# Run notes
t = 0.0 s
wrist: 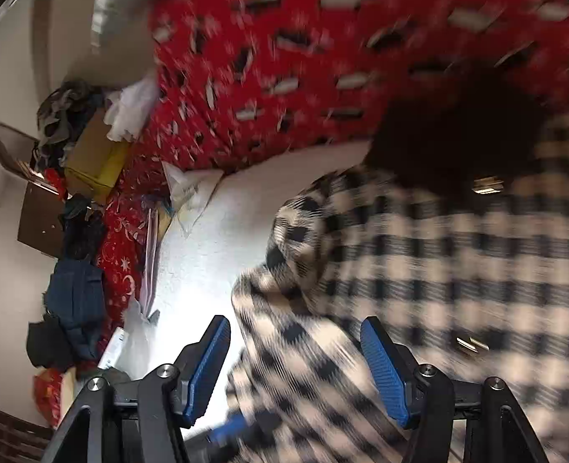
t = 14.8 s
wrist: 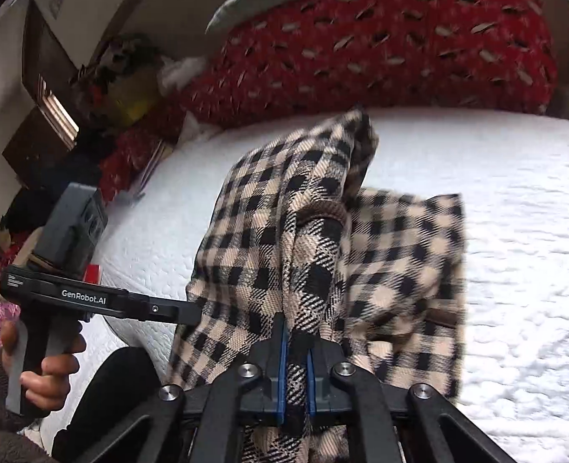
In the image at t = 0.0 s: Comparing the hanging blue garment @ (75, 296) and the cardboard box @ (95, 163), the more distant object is the cardboard box.
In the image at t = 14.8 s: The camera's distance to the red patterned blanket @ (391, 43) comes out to 37 cm.
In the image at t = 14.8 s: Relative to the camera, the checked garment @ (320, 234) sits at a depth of 13 cm.
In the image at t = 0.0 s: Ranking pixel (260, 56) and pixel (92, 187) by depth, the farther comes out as pixel (92, 187).
